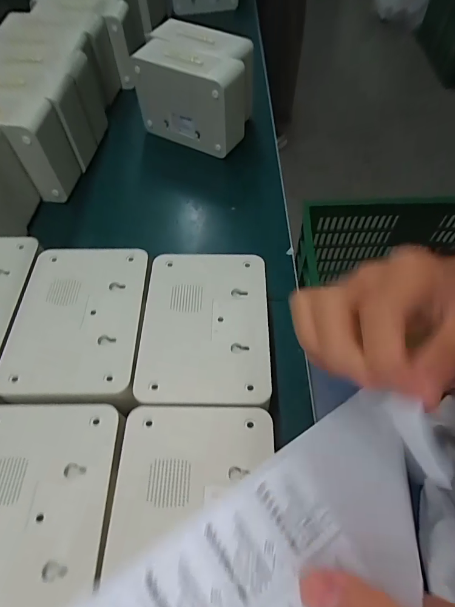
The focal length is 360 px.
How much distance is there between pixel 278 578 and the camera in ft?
0.530

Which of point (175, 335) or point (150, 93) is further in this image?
point (150, 93)

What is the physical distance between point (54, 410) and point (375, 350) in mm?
219

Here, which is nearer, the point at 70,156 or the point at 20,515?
the point at 20,515

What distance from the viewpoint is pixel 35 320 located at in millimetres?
295

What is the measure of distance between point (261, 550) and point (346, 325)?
11.3 cm

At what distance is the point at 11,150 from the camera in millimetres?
380

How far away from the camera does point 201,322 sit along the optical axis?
0.966 feet

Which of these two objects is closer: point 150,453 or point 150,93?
point 150,453

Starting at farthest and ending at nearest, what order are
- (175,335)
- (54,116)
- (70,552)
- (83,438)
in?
(54,116) > (175,335) > (83,438) > (70,552)

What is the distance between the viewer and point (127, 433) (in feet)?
0.816

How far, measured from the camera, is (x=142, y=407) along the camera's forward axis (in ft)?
0.846

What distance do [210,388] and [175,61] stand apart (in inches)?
15.13

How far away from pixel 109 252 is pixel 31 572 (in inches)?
9.40

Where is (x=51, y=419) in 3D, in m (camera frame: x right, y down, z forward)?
(-0.124, 0.082, 0.252)

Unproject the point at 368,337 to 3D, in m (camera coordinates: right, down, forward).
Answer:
(0.068, 0.016, 0.171)

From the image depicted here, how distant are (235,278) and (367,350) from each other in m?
0.166

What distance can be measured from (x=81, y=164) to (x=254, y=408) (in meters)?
0.380

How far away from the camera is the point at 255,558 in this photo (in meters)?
0.164

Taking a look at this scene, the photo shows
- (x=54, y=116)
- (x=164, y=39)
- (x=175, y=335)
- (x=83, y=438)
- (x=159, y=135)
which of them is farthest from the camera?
(x=159, y=135)

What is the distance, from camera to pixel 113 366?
0.274 metres

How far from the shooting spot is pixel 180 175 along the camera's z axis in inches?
20.26

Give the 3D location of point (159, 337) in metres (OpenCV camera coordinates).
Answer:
(-0.055, 0.027, 0.289)
